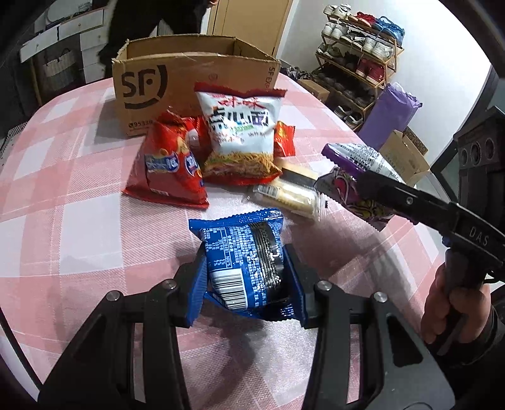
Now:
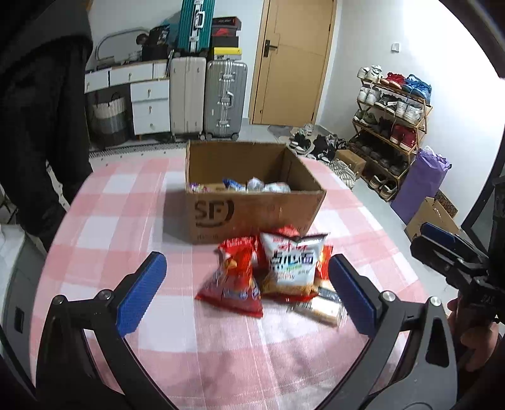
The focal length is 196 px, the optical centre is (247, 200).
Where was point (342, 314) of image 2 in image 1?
[319, 205]
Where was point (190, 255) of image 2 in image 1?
[121, 149]
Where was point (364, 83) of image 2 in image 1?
[330, 19]
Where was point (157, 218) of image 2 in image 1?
[91, 125]
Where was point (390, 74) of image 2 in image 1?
[360, 13]
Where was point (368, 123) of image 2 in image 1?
[332, 56]
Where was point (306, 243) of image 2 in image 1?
[257, 100]
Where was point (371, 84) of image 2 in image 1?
[338, 21]
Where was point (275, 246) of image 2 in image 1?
[215, 102]
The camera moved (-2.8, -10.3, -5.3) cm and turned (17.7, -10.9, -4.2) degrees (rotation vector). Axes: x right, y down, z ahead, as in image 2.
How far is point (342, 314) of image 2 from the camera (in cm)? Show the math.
Match in image 1: (319, 205)
Lens distortion: too large to triangulate
Estimated depth ~ 24.3 cm
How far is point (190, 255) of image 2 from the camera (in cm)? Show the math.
Match in image 1: (121, 149)
Lens distortion: too large to triangulate
Estimated depth ~ 32.6 cm
